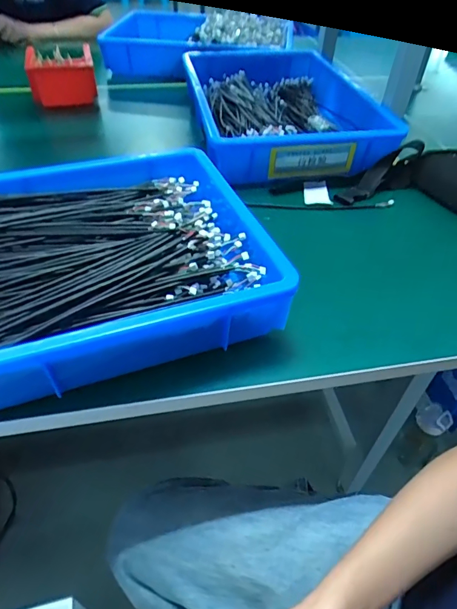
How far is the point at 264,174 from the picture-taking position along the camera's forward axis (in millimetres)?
624

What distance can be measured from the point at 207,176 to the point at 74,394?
0.988ft

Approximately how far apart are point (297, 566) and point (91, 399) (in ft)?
0.934

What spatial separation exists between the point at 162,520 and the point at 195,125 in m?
0.741

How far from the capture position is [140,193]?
1.637 feet

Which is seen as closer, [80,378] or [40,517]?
[80,378]

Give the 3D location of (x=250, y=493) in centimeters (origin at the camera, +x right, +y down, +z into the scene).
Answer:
(2.7, 22.8, 50.3)

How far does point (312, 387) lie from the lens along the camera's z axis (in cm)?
39.0

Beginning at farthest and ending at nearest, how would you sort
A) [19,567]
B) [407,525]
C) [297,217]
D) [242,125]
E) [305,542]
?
[19,567] → [242,125] → [297,217] → [305,542] → [407,525]

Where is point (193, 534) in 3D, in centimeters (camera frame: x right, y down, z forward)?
(-3.8, 25.2, 45.4)

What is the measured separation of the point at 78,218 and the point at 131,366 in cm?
18.9

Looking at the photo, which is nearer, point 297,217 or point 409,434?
point 297,217

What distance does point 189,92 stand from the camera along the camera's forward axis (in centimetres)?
89.9

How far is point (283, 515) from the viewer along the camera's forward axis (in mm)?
468

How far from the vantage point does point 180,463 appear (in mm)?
1050

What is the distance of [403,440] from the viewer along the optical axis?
1035 mm

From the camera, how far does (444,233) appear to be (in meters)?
0.565

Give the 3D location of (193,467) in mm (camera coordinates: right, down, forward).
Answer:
(-89, 413, 1058)

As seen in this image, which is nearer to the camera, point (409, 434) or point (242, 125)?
point (242, 125)

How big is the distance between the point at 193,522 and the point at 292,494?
0.122 meters

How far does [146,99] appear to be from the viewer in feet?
3.275

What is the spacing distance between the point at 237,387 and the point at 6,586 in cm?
94.9

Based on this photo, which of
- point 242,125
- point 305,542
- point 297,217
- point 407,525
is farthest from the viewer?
point 242,125
